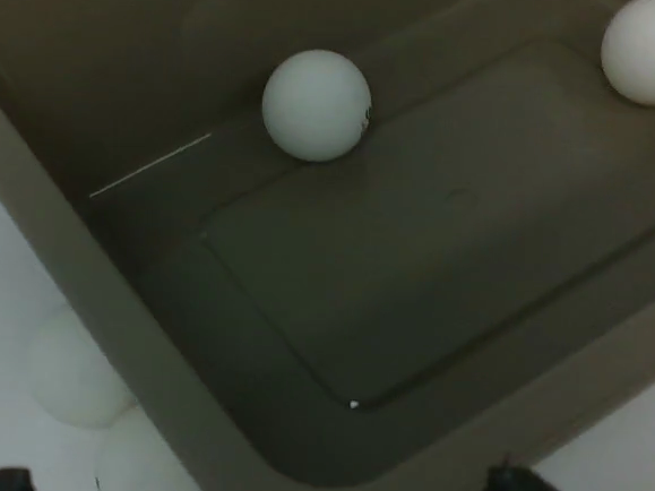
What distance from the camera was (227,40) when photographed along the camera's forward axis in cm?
36.1

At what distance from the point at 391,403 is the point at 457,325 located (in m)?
0.04

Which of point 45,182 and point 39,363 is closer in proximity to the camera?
point 45,182

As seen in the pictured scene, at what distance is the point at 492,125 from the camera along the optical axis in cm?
40.5

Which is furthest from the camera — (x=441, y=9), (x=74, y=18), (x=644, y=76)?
(x=441, y=9)

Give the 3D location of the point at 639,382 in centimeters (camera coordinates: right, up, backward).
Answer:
(6.8, -3.0, -23.0)

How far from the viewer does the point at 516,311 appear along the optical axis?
13.71 inches

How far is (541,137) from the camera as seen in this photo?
40.2cm

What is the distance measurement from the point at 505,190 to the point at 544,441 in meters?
0.18

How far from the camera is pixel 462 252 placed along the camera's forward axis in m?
0.36

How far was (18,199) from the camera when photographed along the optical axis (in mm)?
249

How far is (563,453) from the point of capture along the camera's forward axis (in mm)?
317

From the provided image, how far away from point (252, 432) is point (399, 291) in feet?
0.24

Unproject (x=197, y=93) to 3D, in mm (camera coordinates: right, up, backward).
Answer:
(-47, 55, -367)

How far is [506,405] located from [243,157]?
0.627 ft

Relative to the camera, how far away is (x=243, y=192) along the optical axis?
377 millimetres

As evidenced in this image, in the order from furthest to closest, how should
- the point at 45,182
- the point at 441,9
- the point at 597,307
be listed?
1. the point at 441,9
2. the point at 597,307
3. the point at 45,182

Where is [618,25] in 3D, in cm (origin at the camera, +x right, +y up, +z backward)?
(10.8, 8.2, -39.9)

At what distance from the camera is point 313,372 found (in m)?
0.33

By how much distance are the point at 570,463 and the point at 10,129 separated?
0.19 m

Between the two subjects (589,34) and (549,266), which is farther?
(589,34)

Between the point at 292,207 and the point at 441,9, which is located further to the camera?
the point at 441,9

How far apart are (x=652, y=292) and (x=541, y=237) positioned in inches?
1.62
